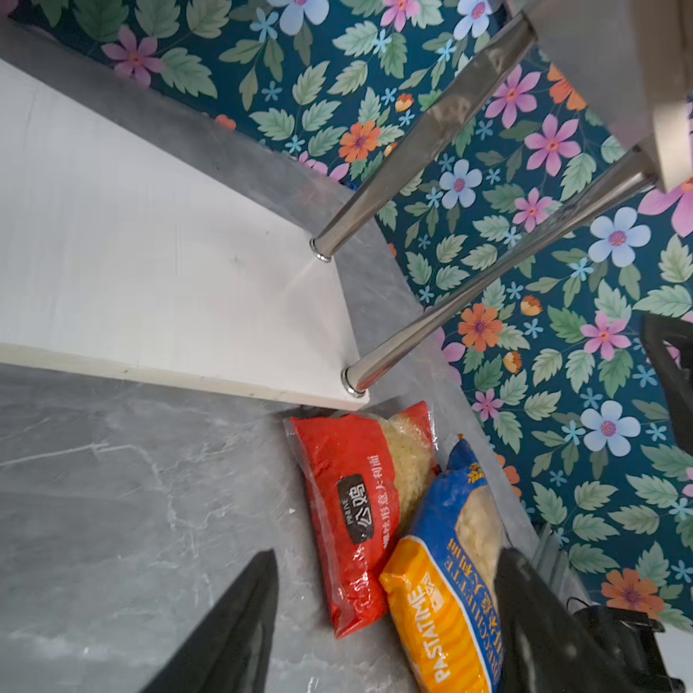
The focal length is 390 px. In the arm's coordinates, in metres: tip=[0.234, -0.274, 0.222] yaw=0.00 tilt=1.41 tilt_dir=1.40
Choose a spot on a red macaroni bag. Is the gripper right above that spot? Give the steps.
Red macaroni bag: at (365, 460)
Spot straight below the gripper: (130, 687)
Gap right in the picture ~ 0.126 m
Gap up in the picture ~ 0.168 m
Picture right, in the arm's axes = (cos(yaw), sin(yaw)) = (cos(0.00), sin(0.00)) = (1.000, 0.000)
Picture up, in the arm's axes = (-sin(yaw), cos(yaw)) = (0.000, 1.000)
Move = gap right * picture right + gap up * picture up = 0.126 * (1.000, 0.000) + 0.168 * (0.000, 1.000) = (0.126, 0.168) m
Target = tip + move = (0.234, -0.274) + (0.126, 0.168) = (0.360, -0.106) m
Distance to move = sqrt(0.126**2 + 0.168**2) = 0.210 m
Lined up (within 0.02 m)? 0.210 >= 0.02, so no
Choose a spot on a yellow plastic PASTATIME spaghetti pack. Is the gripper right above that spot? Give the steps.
Yellow plastic PASTATIME spaghetti pack: at (439, 571)
Spot straight below the gripper: (130, 687)
Gap right in the picture ~ 0.208 m
Gap up in the picture ~ 0.100 m
Picture right, in the arm's axes = (cos(yaw), sin(yaw)) = (cos(0.00), sin(0.00)) = (1.000, 0.000)
Picture up, in the arm's axes = (-sin(yaw), cos(yaw)) = (0.000, 1.000)
Move = gap right * picture right + gap up * picture up = 0.208 * (1.000, 0.000) + 0.100 * (0.000, 1.000) = (0.208, 0.100) m
Target = tip + move = (0.234, -0.274) + (0.208, 0.100) = (0.442, -0.174) m
Distance to move = sqrt(0.208**2 + 0.100**2) = 0.231 m
Lined up (within 0.02 m)? 0.231 >= 0.02, so no
